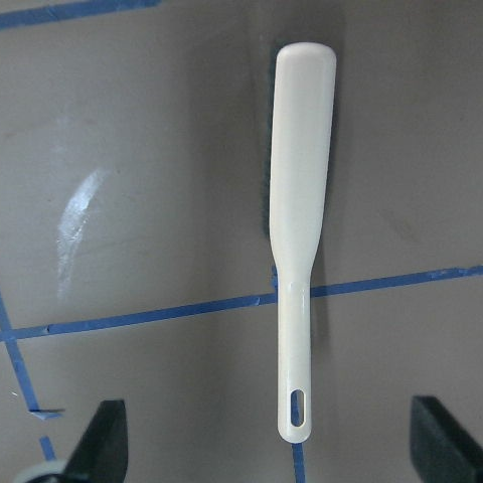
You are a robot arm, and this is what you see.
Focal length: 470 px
Side offset from my fingertips to the brush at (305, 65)? Answer in inches. right 1.3
What is the forward (approach-axis) distance from the jaw tips to the brush? Answer in inches. Number only. 5.9
